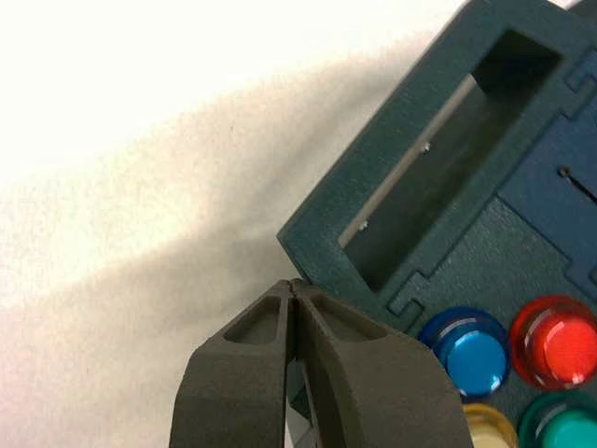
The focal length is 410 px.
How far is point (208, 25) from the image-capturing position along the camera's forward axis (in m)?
0.202

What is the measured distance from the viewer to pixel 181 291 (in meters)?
0.202

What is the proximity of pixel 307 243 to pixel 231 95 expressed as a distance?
109mm

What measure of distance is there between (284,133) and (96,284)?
0.402ft

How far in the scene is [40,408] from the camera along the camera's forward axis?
0.629 feet

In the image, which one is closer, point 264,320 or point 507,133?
point 264,320

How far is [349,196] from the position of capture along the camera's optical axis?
5.27 inches

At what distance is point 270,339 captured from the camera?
0.094 metres

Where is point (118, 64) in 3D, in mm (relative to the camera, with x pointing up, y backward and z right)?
(80, -195, -90)

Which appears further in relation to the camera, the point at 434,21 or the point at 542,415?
the point at 434,21

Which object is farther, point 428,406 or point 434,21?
point 434,21

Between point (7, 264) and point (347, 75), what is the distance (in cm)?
19.7

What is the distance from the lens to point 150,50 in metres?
0.197

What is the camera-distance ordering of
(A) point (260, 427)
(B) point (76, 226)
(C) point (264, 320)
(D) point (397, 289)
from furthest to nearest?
(B) point (76, 226) > (D) point (397, 289) > (C) point (264, 320) > (A) point (260, 427)

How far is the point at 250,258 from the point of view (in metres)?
0.208

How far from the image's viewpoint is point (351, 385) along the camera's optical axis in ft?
0.249

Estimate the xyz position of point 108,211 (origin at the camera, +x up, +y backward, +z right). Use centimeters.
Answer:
(0.6, -19.5, -9.5)

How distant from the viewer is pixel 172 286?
20.1 cm

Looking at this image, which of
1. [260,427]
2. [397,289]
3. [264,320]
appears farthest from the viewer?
[397,289]

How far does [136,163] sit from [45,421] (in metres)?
0.139

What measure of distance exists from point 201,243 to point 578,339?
0.514 ft

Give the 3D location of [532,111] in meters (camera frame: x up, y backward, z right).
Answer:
(0.037, -0.140, 0.077)

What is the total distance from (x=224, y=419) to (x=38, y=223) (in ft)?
0.563
